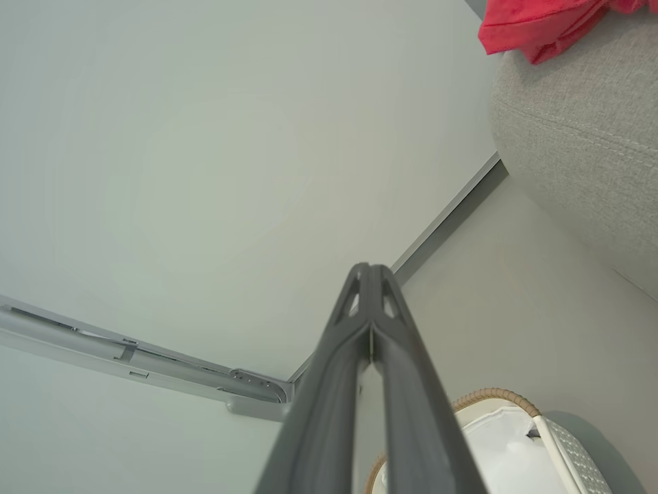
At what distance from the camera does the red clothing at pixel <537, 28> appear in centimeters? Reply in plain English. Looks like 21.5 centimeters.
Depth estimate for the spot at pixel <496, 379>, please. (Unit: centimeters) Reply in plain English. The spot at pixel <496, 379> sits about 52.6 centimeters away.
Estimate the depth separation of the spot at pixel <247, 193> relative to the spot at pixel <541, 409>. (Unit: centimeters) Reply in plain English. Something like 21.7 centimeters.
